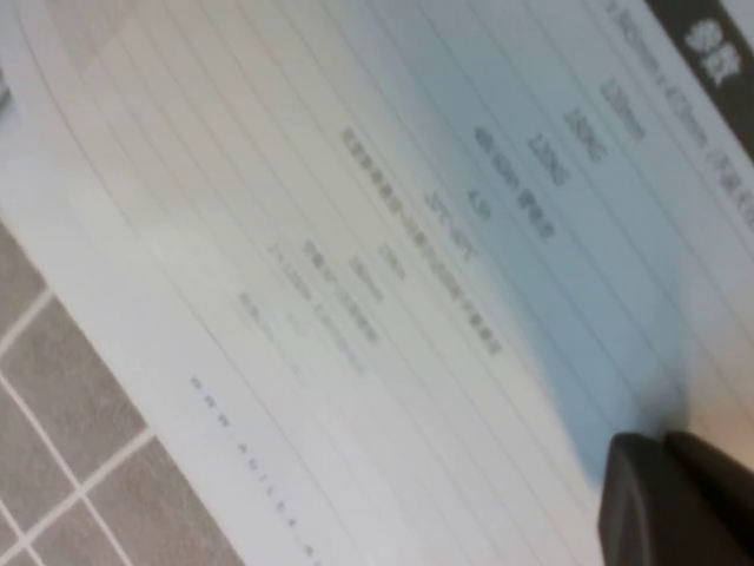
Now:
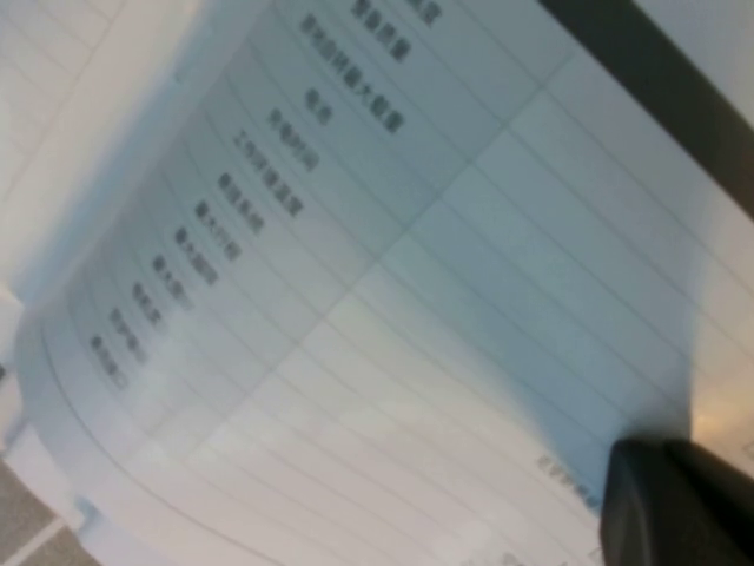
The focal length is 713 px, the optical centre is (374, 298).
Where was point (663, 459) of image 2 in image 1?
on the gripper
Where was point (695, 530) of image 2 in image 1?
on the gripper
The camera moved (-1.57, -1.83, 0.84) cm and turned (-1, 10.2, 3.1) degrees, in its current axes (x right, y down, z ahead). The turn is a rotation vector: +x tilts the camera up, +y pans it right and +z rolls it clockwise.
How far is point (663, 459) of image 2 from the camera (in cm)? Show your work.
In image 1: it moves with the camera, so can't triangulate
Estimated depth ≈ 10.6 cm
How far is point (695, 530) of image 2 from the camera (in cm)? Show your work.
In image 1: it moves with the camera, so can't triangulate
Estimated depth ≈ 8.8 cm
